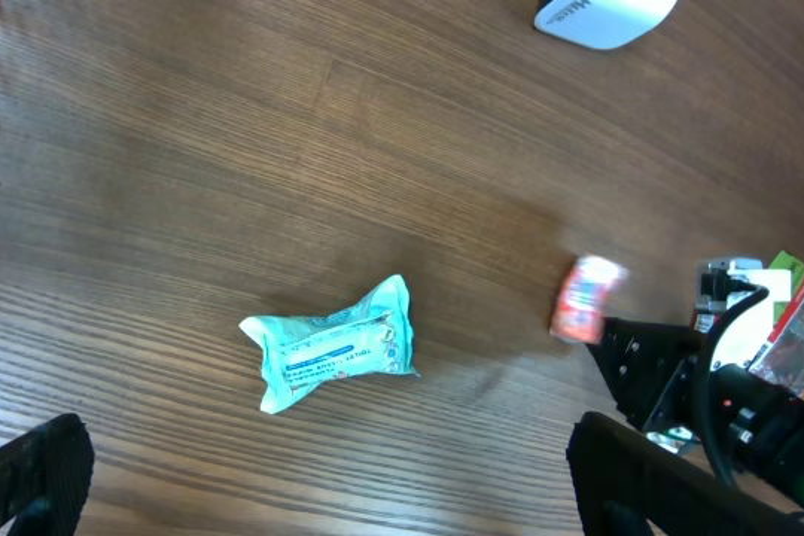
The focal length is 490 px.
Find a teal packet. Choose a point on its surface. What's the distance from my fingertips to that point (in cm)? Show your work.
Where the fingertips would meet: pixel (329, 440), depth ≈ 9.5 cm
Teal packet: pixel (350, 343), depth ≈ 33.6 cm
Forward = object depth − fingertip depth = 33.6 − 9.5 = 24.1 cm
Right of the fingertips ≈ 1.2 cm
Down from the fingertips ≈ 1.8 cm
Total distance = √(forward² + right² + down²) = √(24.1² + 1.2² + 1.8²) = 24.2 cm
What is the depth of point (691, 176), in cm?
45.7
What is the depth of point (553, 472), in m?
0.454
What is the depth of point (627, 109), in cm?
42.9
